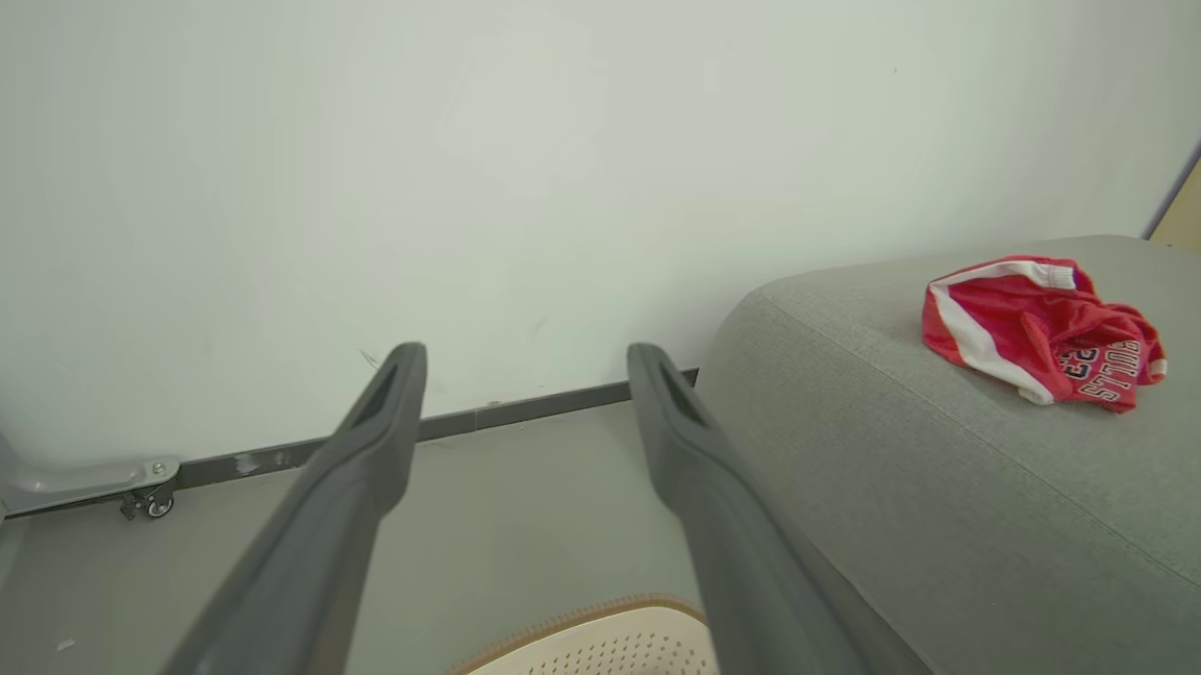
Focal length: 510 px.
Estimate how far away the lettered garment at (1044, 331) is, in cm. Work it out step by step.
True size: about 13.2 cm
Edges: (1037, 403), (1053, 258)
Size in the image = sqrt((1053 - 1037)^2 + (403 - 258)^2) = 146 px
Depth = focal length * true size / size in the image = 510 * 13.2 / 146 = 46.1 cm
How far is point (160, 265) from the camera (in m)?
0.608
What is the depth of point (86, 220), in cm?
56.0
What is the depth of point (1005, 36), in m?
0.851
